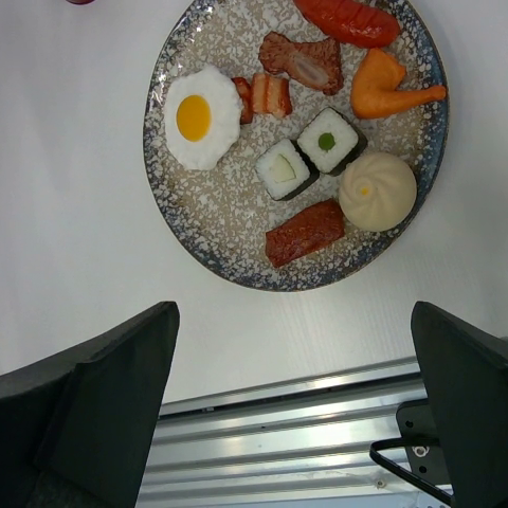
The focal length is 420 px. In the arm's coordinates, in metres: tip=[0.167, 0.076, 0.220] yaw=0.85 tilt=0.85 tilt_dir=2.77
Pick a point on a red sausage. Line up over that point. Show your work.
Red sausage: at (361, 25)
Spot straight below the gripper: (389, 261)
Error right in the image ≈ -0.015 m
Error up in the image ≈ 0.177 m
Image right, in the arm's axes = (cos(yaw), sin(yaw)) = (cos(0.85), sin(0.85)) = (0.660, 0.751)
Image up, in the arm's axes = (-sin(yaw), cos(yaw)) = (-0.751, 0.660)
Move = error right × image right + error up × image up = -0.015 × (0.660, 0.751) + 0.177 × (-0.751, 0.660) = (-0.143, 0.106) m
Goal = tip + move = (0.167, 0.076) + (-0.143, 0.106) = (0.024, 0.182) m
Length of the move = √((-0.143)² + 0.106²) = 0.178 m
Lined up before moving (within 0.02 m)? 0.178 ≥ 0.02, so no
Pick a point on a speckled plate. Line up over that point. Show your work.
Speckled plate: at (220, 211)
Spot straight below the gripper: (389, 261)
Error right in the image ≈ -0.154 m
Error up in the image ≈ 0.045 m
Image right, in the arm's axes = (cos(yaw), sin(yaw)) = (cos(0.85), sin(0.85)) = (0.660, 0.751)
Image up, in the arm's axes = (-sin(yaw), cos(yaw)) = (-0.751, 0.660)
Move = error right × image right + error up × image up = -0.154 × (0.660, 0.751) + 0.045 × (-0.751, 0.660) = (-0.135, -0.086) m
Goal = tip + move = (0.167, 0.076) + (-0.135, -0.086) = (0.032, -0.010) m
Length of the move = √((-0.135)² + (-0.086)²) = 0.160 m
Lined up before moving (within 0.02 m)? 0.160 ≥ 0.02, so no
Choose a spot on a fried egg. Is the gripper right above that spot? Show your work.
Fried egg: at (203, 103)
Spot straight below the gripper: (389, 261)
Error right in the image ≈ -0.153 m
Error up in the image ≈ 0.137 m
Image right, in the arm's axes = (cos(yaw), sin(yaw)) = (cos(0.85), sin(0.85)) = (0.660, 0.751)
Image up, in the arm's axes = (-sin(yaw), cos(yaw)) = (-0.751, 0.660)
Move = error right × image right + error up × image up = -0.153 × (0.660, 0.751) + 0.137 × (-0.751, 0.660) = (-0.204, -0.024) m
Goal = tip + move = (0.167, 0.076) + (-0.204, -0.024) = (-0.037, 0.052) m
Length of the move = √((-0.204)² + (-0.024)²) = 0.205 m
Lined up (within 0.02 m)? 0.205 ≥ 0.02, so no
